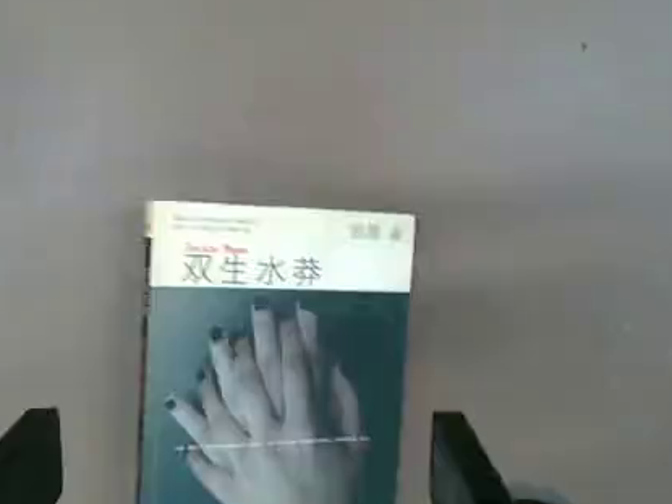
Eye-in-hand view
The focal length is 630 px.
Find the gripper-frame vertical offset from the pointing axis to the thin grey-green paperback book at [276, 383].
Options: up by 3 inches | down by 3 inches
down by 3 inches
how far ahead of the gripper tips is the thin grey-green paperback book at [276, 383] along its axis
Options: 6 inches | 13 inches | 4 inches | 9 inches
9 inches
